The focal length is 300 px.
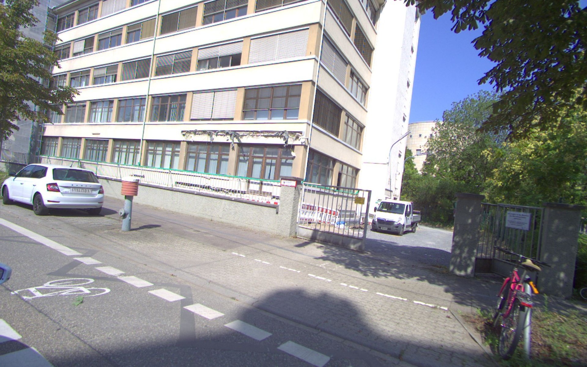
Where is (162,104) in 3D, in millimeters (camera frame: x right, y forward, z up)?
(-13729, 31199, 8669)

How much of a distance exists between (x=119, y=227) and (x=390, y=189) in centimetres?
2668

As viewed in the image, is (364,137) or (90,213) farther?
(364,137)

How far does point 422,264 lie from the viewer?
8.49 m

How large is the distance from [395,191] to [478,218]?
2737 centimetres

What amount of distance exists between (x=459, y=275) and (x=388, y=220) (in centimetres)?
1266

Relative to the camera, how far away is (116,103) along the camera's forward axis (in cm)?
3215

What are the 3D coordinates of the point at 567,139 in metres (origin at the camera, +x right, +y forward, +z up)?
(8.00, 8.86, 1.48)

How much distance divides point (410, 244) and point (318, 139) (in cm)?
1047

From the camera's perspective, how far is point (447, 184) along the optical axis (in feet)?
134

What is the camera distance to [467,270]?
283 inches

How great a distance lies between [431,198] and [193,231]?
138 feet

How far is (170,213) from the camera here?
1219 centimetres

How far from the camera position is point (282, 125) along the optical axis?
69.0 feet

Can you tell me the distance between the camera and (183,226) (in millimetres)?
9486

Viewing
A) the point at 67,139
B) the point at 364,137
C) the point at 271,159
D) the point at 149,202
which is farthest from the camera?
the point at 67,139

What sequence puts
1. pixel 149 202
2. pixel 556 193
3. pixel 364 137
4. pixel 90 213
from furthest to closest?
pixel 364 137 → pixel 149 202 → pixel 90 213 → pixel 556 193

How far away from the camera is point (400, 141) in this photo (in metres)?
32.3

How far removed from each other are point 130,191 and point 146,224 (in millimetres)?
1943

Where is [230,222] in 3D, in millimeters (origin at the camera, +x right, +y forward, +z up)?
(-2350, 11028, -1089)

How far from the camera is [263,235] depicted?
967 cm

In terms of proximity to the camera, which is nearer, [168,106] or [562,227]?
[562,227]
